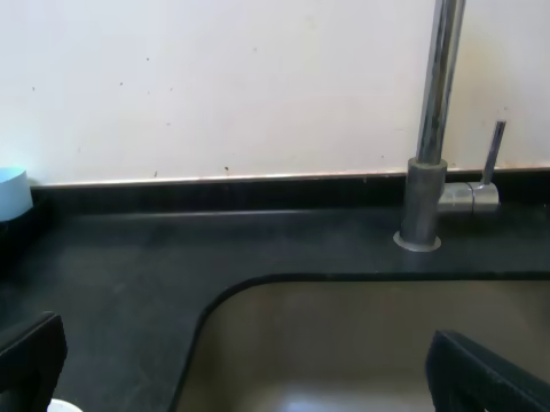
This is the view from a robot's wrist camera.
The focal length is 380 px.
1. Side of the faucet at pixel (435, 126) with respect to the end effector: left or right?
right
